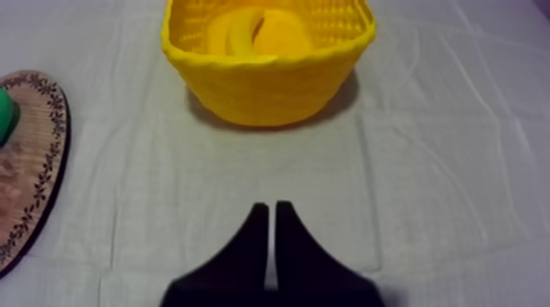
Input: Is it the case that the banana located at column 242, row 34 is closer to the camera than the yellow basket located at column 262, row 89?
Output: no
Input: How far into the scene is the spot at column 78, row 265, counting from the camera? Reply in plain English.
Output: 0.24 m.
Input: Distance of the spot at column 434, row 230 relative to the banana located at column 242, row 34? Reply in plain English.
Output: Approximately 0.31 m.
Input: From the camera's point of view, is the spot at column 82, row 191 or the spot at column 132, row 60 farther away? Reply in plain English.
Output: The spot at column 132, row 60 lies farther out.
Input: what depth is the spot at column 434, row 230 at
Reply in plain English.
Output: 0.27 m from the camera.
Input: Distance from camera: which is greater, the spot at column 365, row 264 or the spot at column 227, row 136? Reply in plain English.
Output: The spot at column 227, row 136 sits farther back.
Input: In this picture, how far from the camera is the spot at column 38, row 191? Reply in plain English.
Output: It's 0.26 m away.
